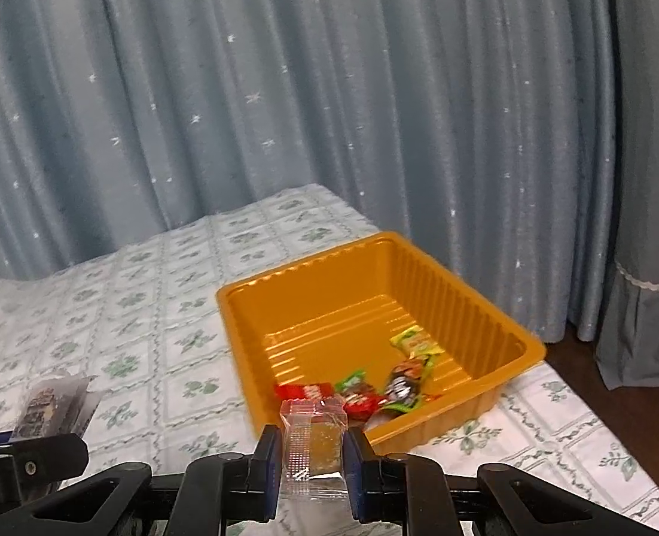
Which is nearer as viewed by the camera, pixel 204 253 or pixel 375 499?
pixel 375 499

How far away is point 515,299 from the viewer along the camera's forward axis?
1397 mm

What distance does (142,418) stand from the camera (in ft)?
1.340

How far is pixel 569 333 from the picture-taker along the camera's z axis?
147.7cm

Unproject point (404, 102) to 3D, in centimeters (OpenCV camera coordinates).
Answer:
(17.7, -39.3, 100.0)

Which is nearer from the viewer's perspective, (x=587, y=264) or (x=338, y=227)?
(x=338, y=227)

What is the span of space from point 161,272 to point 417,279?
440mm

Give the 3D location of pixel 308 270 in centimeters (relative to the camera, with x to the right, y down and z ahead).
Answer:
(-2.3, 0.3, 49.7)

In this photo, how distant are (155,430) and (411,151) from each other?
87.7 cm

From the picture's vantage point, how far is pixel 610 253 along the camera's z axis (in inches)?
48.61

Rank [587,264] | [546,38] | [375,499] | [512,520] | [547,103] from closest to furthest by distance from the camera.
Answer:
1. [512,520]
2. [375,499]
3. [546,38]
4. [547,103]
5. [587,264]

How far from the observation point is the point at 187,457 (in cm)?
35.3

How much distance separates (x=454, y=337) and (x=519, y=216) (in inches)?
39.90

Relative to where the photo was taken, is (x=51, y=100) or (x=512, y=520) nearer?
(x=512, y=520)

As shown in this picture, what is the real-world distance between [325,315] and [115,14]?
2.359 feet

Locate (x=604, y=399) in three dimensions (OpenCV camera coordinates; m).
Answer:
(0.885, 0.385, 1.191)

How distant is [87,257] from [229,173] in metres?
0.380

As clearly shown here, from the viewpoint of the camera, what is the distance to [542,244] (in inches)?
50.86

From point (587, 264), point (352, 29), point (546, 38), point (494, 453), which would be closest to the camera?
point (494, 453)

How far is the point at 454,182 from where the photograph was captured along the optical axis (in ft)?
3.380

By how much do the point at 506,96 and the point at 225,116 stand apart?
0.746 m

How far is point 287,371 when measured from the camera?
434mm

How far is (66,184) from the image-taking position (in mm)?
867
